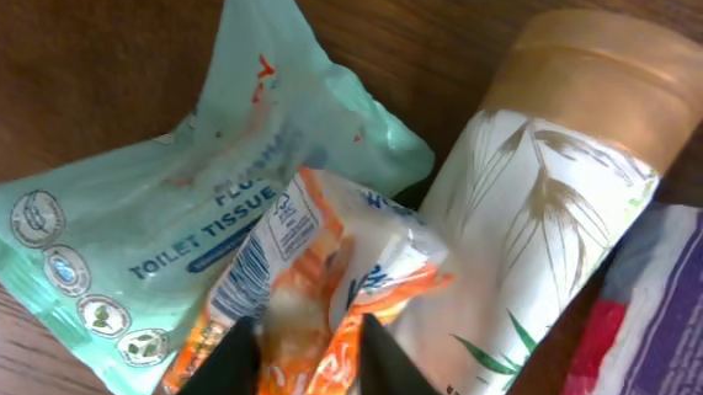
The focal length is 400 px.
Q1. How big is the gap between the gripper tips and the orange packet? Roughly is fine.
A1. about 1 inch

